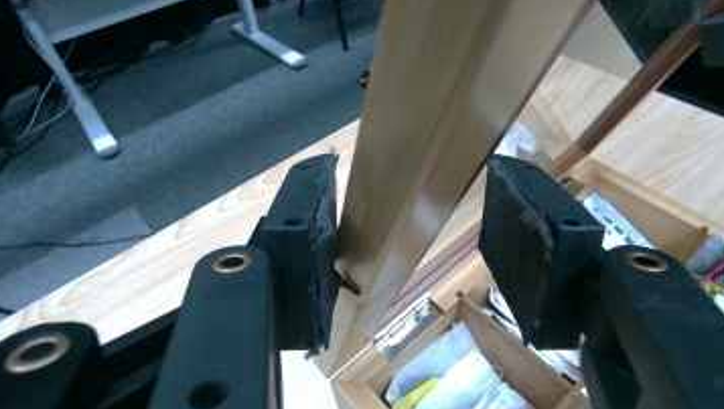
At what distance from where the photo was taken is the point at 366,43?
75.96 inches

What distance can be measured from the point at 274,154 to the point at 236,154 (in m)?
0.130

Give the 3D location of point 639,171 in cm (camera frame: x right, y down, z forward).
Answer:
(25.4, -3.1, 38.8)

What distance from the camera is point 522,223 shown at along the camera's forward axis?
0.088m

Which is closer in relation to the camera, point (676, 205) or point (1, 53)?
point (676, 205)

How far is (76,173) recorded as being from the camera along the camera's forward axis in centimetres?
146.7

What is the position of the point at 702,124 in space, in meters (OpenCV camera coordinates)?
(0.345, -0.081, 0.426)

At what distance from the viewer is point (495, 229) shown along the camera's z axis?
103 millimetres

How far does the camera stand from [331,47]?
1931mm

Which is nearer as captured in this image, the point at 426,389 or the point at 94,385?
the point at 94,385

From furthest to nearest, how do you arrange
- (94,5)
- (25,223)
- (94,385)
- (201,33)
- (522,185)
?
(201,33) → (94,5) → (25,223) → (522,185) → (94,385)

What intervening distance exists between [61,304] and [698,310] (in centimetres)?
39.1

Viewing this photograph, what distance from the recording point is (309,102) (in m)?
1.662

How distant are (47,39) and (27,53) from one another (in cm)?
23.2

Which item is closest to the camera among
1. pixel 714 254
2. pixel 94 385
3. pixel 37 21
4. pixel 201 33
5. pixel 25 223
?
pixel 94 385

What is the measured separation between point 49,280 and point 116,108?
78.5 cm

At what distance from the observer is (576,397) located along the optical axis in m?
0.194

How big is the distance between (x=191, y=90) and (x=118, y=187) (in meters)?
0.546

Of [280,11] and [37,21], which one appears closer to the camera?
[37,21]

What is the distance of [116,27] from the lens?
185.3 cm

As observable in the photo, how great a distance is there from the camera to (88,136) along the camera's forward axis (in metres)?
1.592

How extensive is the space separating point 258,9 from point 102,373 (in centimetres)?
244.8

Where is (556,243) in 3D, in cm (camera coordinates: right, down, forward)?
(3.5, 0.7, 7.7)
